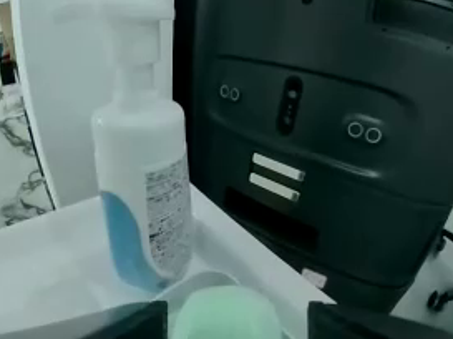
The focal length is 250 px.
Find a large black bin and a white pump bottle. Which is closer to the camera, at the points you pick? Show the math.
Large black bin: pixel (360, 35), depth ≈ 26.6 cm
White pump bottle: pixel (141, 191), depth ≈ 11.2 cm
Comparison: 11.2 < 26.6
Answer: white pump bottle
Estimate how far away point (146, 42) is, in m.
0.10
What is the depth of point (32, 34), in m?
0.24
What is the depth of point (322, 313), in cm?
8.1
